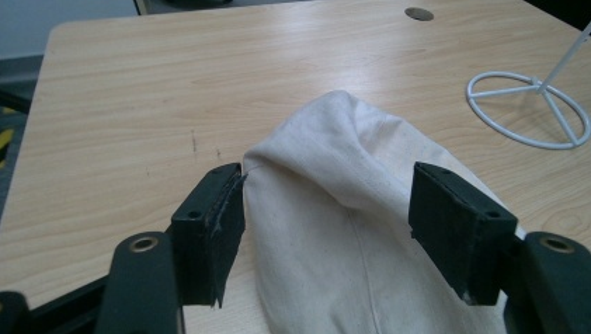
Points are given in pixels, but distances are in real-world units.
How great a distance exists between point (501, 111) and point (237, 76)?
318 millimetres

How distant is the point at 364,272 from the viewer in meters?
0.189

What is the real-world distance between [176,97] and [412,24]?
0.387 m

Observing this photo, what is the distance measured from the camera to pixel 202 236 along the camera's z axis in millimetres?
69

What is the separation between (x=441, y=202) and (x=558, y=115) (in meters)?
0.360

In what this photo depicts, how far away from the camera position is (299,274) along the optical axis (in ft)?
0.620

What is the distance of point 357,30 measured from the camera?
1.522ft

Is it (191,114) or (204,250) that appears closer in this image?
(204,250)

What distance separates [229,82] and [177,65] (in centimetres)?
7.4

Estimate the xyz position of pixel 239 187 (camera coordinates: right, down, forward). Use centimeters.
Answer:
(-1.7, 0.6, 9.2)

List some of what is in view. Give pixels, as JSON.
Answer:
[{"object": "cap", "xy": [348, 209]}]

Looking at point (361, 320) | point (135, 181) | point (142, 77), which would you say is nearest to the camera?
point (361, 320)

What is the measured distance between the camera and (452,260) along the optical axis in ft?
0.254

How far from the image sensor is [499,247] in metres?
0.069

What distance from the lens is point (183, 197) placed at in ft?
0.840

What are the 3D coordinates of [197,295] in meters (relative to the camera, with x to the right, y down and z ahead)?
(-0.024, 0.031, 0.073)

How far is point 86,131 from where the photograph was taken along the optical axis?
297 millimetres

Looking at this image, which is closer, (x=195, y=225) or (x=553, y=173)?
(x=195, y=225)
